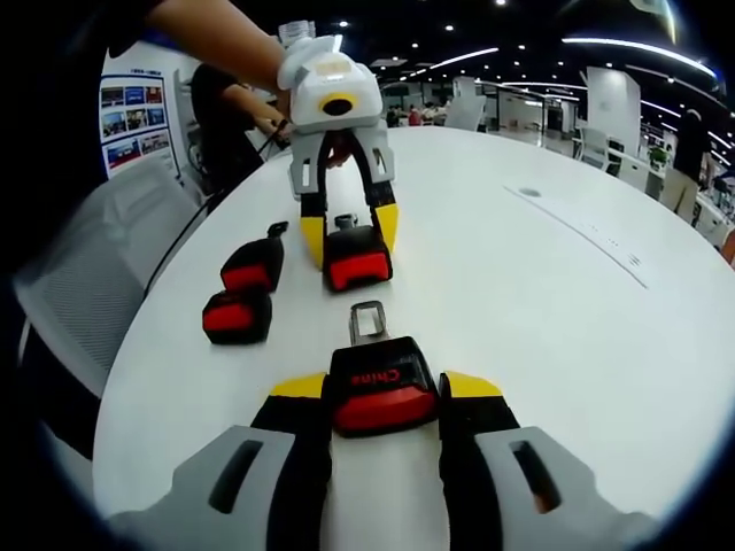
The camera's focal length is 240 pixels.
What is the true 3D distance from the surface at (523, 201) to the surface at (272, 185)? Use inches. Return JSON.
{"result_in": 21.5}
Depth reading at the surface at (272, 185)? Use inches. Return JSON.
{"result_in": 21.4}
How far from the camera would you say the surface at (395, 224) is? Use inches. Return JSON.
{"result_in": 8.6}
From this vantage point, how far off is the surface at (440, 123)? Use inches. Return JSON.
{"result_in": 145.4}
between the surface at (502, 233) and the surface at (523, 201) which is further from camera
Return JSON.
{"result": "surface at (523, 201)"}
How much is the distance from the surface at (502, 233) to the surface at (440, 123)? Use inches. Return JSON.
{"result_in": 175.0}
